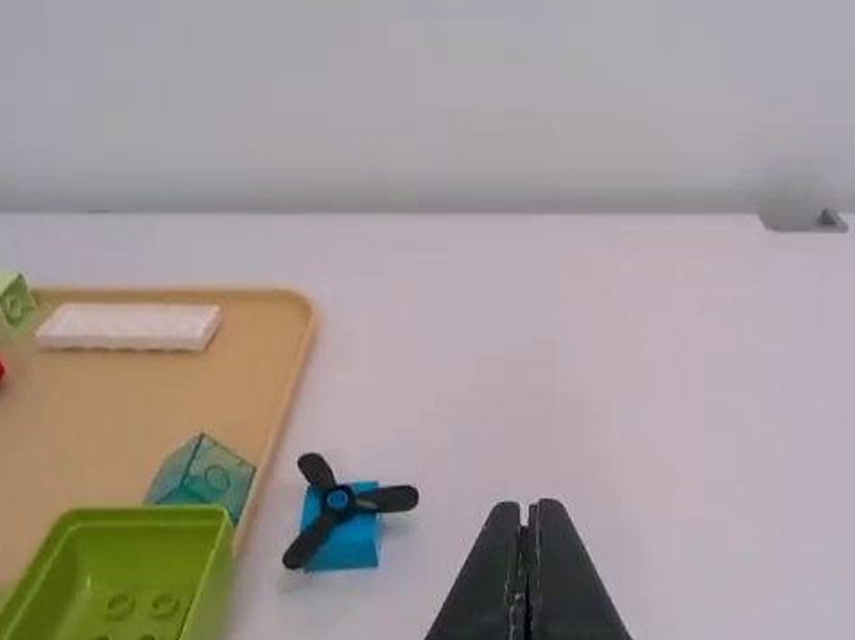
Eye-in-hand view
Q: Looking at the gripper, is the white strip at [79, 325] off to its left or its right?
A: left
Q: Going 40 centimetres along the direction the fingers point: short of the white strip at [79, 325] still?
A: No.
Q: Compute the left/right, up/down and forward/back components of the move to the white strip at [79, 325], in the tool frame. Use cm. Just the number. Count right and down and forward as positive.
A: [-26.2, 13.0, 29.0]
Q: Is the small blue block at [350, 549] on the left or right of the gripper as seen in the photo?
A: left
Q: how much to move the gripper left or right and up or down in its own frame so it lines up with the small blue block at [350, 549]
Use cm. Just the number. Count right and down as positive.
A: [-7.1, 15.3]
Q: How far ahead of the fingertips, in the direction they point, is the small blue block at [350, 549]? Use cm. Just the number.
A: 14.2
